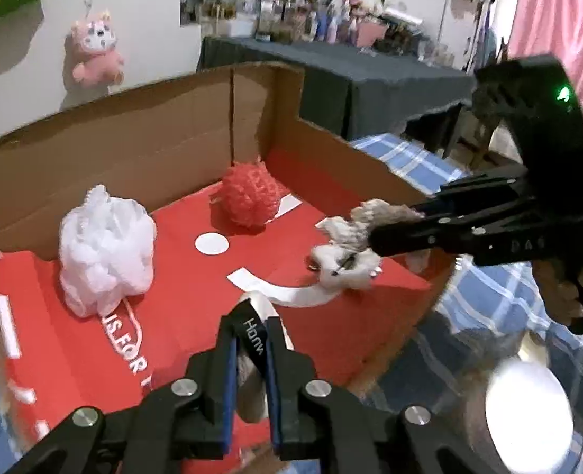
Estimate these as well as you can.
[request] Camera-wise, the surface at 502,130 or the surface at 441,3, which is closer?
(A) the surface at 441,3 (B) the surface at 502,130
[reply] A
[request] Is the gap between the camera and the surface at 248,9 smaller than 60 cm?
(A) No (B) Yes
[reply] A
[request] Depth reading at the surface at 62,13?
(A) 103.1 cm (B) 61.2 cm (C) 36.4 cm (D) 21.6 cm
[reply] B
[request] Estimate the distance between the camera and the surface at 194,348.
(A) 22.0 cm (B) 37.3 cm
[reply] A
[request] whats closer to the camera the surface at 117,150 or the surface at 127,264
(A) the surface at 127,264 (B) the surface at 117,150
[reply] A
